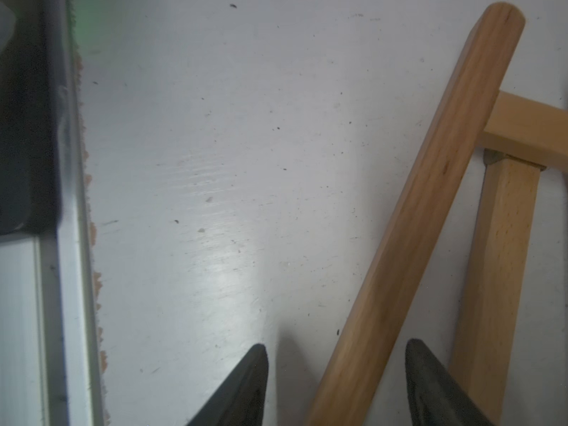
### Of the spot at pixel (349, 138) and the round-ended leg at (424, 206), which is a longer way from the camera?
The spot at pixel (349, 138)

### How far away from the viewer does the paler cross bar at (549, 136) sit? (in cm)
10.2 centimetres

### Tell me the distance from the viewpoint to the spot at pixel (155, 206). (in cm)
12.4 centimetres

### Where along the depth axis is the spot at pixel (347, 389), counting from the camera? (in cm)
9.2 centimetres

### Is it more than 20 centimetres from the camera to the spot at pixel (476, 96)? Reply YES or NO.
NO

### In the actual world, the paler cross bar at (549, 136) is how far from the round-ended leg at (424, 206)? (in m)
0.074 metres

